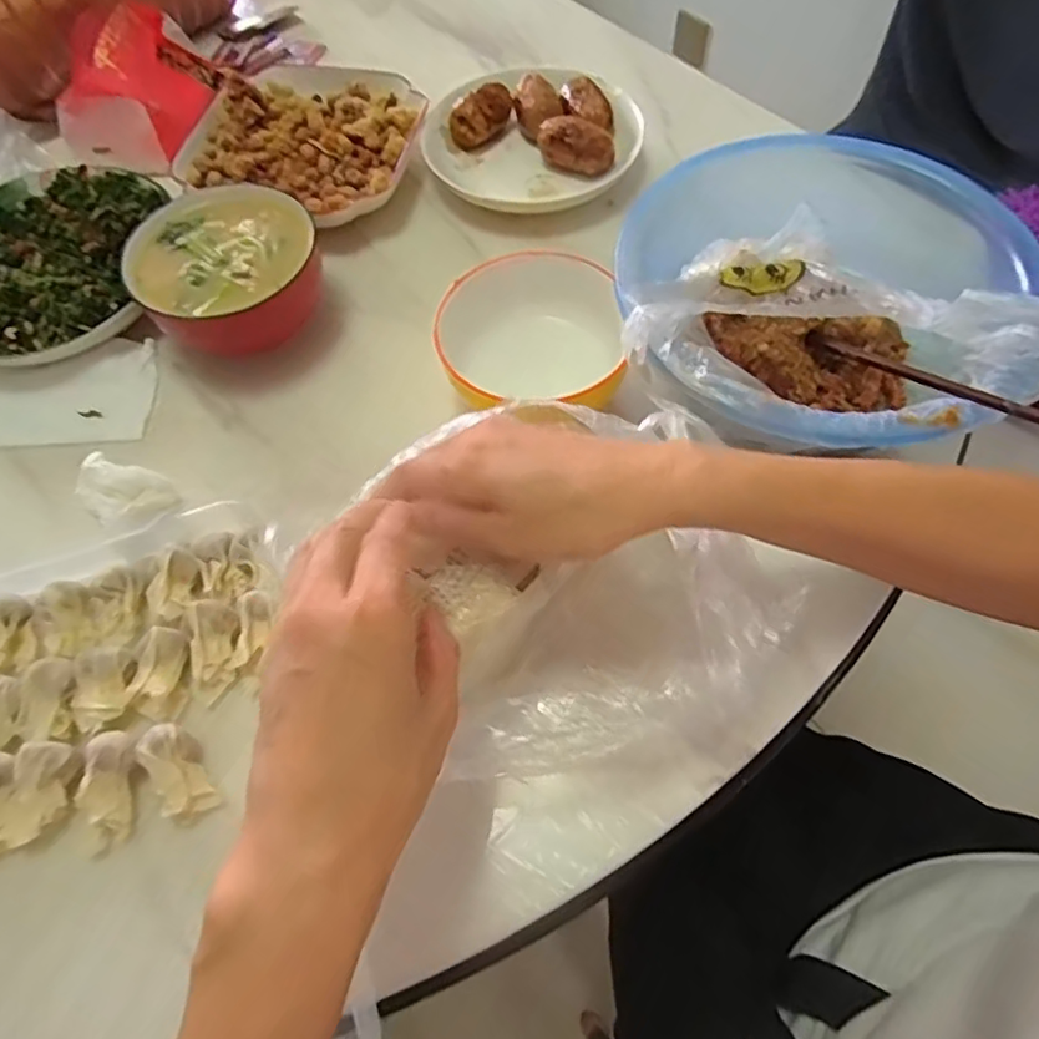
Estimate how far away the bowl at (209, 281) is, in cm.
49.9
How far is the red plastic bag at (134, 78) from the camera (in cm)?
61.1
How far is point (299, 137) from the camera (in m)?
0.558
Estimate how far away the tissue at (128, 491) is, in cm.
43.6
